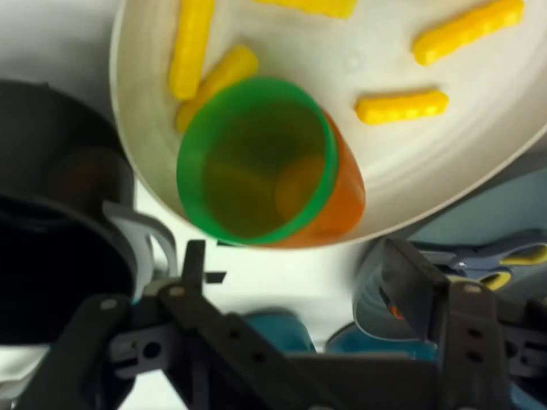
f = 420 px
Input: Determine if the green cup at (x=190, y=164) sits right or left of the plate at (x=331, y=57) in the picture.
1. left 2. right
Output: 1. left
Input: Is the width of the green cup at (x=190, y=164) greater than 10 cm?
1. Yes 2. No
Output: 2. No
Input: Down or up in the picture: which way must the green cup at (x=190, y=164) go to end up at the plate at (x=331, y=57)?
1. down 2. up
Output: 2. up
